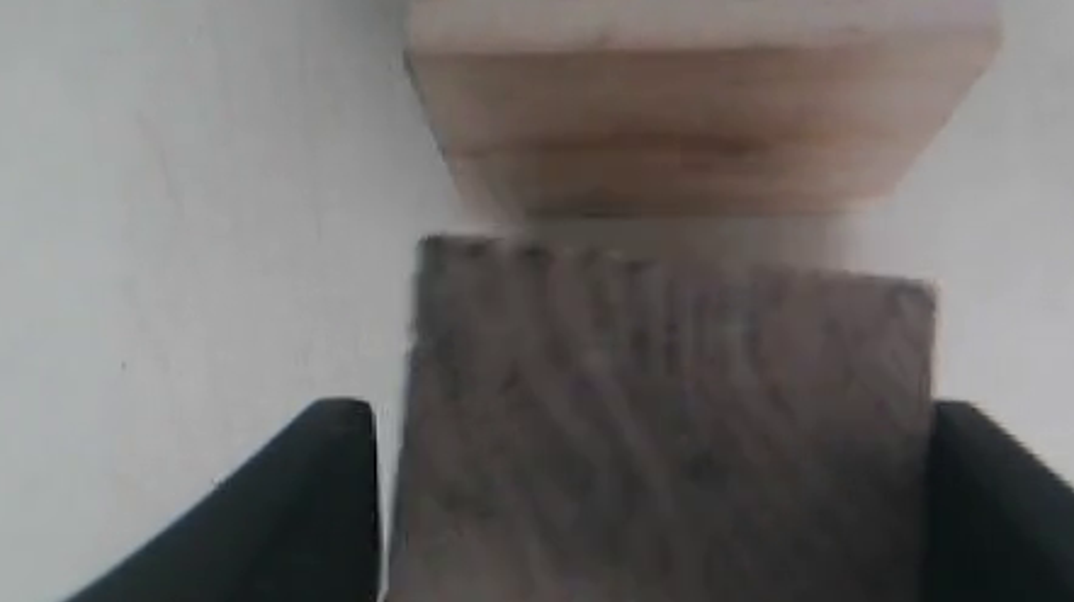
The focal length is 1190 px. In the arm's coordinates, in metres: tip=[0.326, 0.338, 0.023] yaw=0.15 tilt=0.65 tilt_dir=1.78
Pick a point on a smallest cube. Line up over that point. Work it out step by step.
Smallest cube: pixel (654, 520)
Where the gripper would land: (632, 473)
Offset right in the picture ≈ 0.002 m
Offset up in the picture ≈ -0.004 m
Picture right, in the arm's axes = (cos(yaw), sin(yaw)) = (cos(0.15), sin(0.15)) = (0.989, 0.149)
Picture up, in the arm's axes = (-sin(yaw), cos(yaw)) = (-0.149, 0.989)
Move = offset right × picture right + offset up × picture up = 0.002 × (0.989, 0.149) + (-0.004) × (-0.149, 0.989) = (0.003, -0.004) m
Goal = tip + move = (0.326, 0.338) + (0.003, -0.004) = (0.329, 0.334) m
Length of the move = √(0.003² + (-0.004)²) = 0.005 m
Lined up before moving (within 0.02 m)? 0.005 < 0.02, so yes
